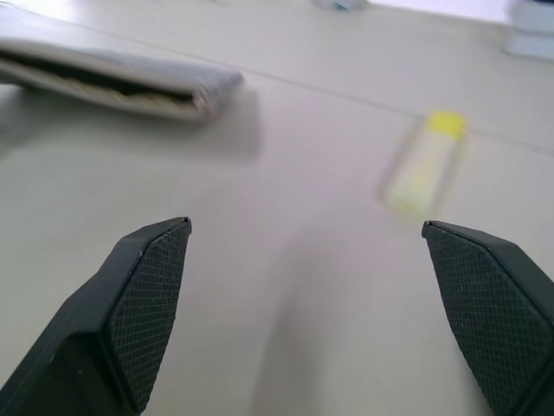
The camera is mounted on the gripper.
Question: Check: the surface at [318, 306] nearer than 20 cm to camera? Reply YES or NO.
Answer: YES

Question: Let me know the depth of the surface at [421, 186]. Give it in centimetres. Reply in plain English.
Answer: Roughly 21 cm.

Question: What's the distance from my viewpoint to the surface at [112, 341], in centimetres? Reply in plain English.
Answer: 6 cm, roughly.

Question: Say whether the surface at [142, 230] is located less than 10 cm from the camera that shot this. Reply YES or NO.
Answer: YES

